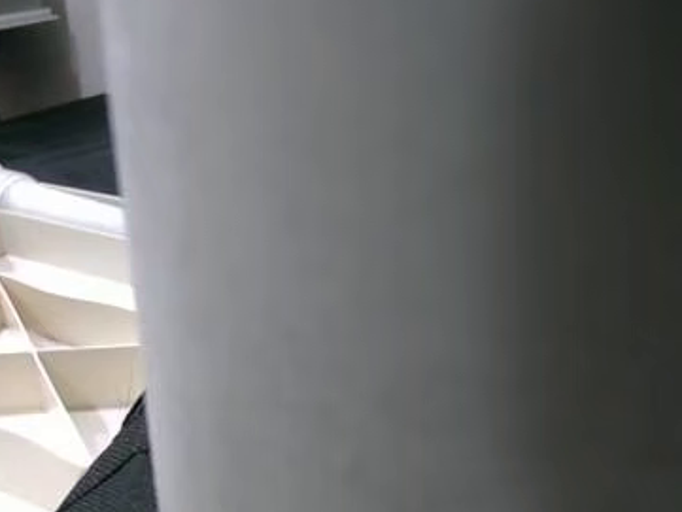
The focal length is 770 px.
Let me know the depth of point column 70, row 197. about 0.496 m
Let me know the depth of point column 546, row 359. about 0.048 m
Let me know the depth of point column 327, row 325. about 0.050 m
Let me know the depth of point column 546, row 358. about 0.048 m
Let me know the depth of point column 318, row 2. about 0.045 m
